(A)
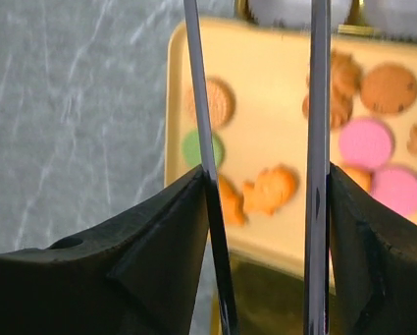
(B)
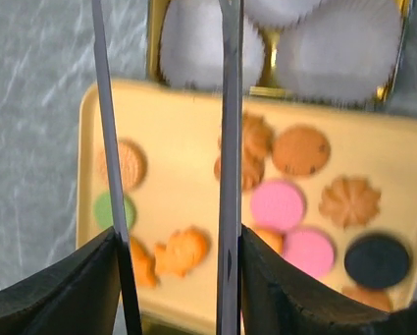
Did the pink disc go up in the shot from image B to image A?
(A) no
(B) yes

B

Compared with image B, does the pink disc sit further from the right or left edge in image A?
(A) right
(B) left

B

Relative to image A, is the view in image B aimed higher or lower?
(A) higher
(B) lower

A

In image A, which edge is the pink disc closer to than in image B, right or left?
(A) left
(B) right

B

